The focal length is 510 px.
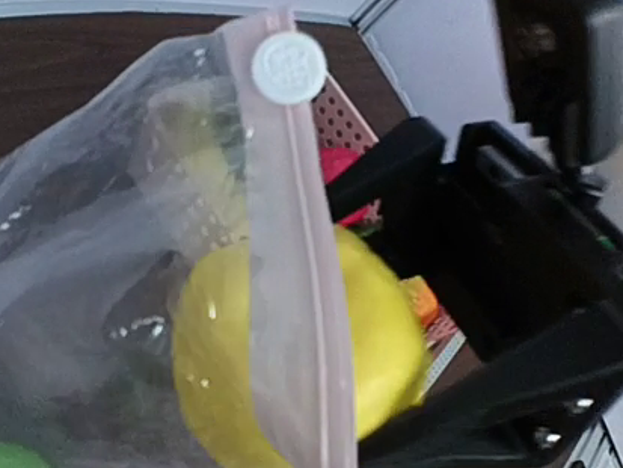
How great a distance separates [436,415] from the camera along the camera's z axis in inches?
4.26

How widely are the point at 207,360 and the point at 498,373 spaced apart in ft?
0.232

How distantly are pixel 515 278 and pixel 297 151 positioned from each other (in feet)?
0.284

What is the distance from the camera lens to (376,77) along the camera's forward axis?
27.89 inches

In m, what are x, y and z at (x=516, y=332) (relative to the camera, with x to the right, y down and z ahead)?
(0.068, 0.032, 0.156)

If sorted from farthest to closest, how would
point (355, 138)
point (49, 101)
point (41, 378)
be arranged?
point (355, 138), point (49, 101), point (41, 378)

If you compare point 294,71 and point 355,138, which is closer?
point 294,71

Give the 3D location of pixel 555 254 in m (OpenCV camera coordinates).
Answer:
(0.068, 0.005, 0.130)

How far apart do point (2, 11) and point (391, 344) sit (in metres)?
0.486

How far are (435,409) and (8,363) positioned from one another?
25.5 centimetres

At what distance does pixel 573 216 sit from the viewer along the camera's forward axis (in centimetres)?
13.6

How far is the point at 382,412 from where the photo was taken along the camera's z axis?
0.111 meters

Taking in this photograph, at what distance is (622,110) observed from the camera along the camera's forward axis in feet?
0.323

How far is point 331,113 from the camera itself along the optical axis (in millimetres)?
496

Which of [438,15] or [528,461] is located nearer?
[528,461]

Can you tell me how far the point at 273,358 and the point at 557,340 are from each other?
2.64 inches

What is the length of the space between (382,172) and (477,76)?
60.8cm

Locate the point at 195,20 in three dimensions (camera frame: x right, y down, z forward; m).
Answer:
(-0.135, -0.244, 0.540)

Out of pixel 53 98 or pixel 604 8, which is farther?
pixel 53 98

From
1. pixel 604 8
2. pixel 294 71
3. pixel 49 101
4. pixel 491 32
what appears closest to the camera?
pixel 604 8

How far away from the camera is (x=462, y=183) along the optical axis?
0.568 feet

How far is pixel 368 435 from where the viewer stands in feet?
0.362

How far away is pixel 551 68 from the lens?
0.333ft
